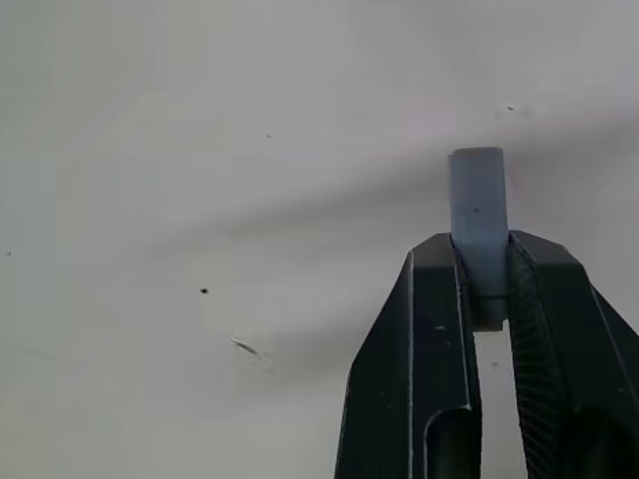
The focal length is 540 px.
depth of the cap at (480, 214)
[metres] 0.093 m.
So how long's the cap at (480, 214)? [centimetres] 3.2 cm.
